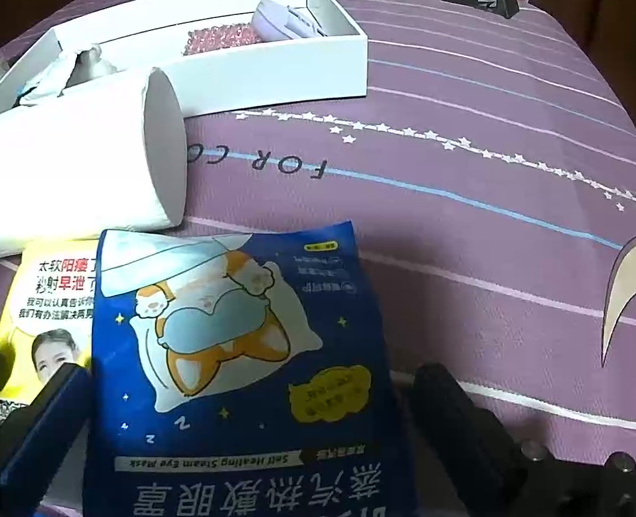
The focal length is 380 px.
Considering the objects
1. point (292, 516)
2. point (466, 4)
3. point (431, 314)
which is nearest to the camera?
point (292, 516)

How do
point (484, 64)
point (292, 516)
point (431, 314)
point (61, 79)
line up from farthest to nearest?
point (484, 64) → point (61, 79) → point (431, 314) → point (292, 516)

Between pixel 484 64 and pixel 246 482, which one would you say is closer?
pixel 246 482

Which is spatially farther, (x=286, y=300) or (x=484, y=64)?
(x=484, y=64)

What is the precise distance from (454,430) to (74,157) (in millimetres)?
139

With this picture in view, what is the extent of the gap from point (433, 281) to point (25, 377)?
15.0 cm

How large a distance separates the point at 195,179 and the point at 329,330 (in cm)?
10.7

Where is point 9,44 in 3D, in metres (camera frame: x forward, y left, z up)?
(0.401, 0.487, 0.365)

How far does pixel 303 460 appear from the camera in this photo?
8.5cm

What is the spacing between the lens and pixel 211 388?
0.310 ft

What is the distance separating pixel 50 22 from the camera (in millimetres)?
435

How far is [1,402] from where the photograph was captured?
0.088 meters

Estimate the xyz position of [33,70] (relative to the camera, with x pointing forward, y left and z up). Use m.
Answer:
(0.245, 0.249, 0.176)

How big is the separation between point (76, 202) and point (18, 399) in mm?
72

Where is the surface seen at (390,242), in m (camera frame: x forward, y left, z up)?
(0.154, -0.030, 0.006)

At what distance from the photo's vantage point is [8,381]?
91 millimetres

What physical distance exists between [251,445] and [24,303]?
9.3 centimetres

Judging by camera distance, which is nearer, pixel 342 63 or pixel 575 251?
pixel 575 251

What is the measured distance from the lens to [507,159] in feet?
0.617

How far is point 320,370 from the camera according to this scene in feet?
0.333

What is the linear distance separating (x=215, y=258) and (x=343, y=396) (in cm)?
5.9

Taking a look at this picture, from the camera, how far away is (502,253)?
5.97 inches

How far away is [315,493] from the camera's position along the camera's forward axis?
0.080 meters
